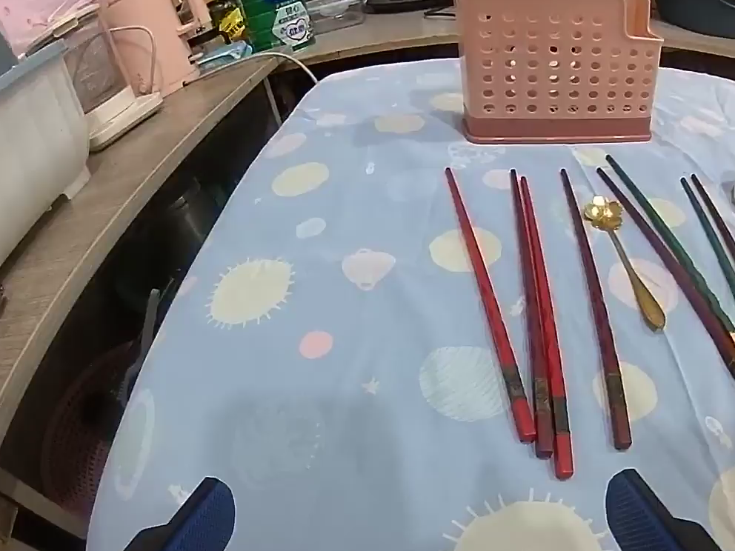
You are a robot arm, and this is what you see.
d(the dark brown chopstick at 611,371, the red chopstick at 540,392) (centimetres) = 4.0
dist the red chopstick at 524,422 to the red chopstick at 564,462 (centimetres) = 2.7
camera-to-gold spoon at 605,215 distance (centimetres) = 28.5
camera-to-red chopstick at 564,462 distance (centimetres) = 18.9
